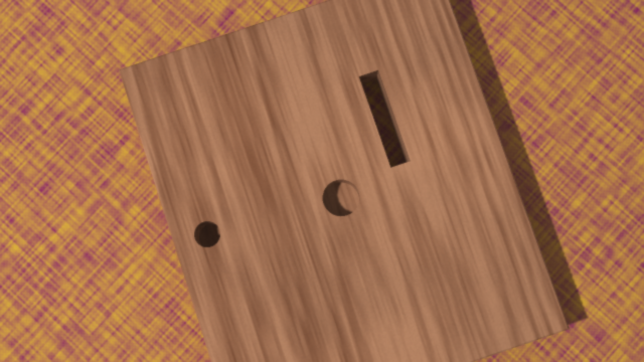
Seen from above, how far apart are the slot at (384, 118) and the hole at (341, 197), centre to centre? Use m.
0.031
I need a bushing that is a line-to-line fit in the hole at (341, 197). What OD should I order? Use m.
0.013
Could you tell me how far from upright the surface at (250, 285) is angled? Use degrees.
90
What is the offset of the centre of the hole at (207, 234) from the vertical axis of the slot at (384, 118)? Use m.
0.073
